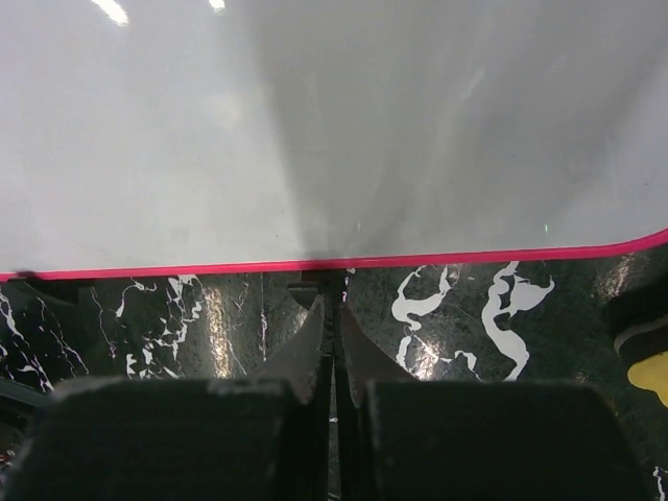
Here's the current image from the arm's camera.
How far does the camera sit from pixel x=363, y=132, in cm? Number only.
11.6
Camera distance of pixel x=245, y=344, in cm? Number only.
23.6
So how far away from us is pixel x=316, y=28 in this picture, in cm? Number only.
9.9
Pixel x=501, y=156 vs pixel x=454, y=308, which is nearer the lens?
pixel x=501, y=156
